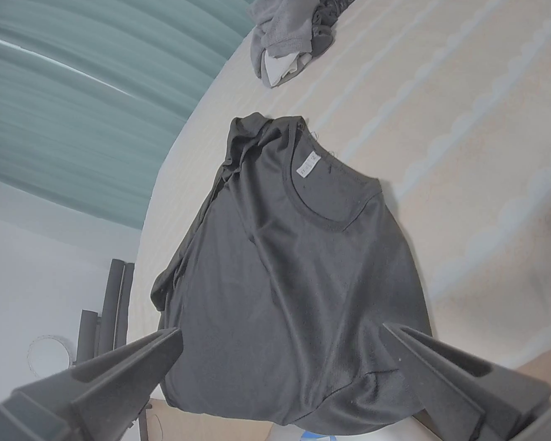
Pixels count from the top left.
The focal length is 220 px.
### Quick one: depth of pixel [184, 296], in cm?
41.0 centimeters

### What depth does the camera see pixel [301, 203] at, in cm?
24.1 centimeters

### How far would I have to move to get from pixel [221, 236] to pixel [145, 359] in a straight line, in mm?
303 millimeters

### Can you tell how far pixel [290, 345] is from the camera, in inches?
7.3 inches

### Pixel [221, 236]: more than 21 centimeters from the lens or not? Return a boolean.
true

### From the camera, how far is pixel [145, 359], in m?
0.061 meters

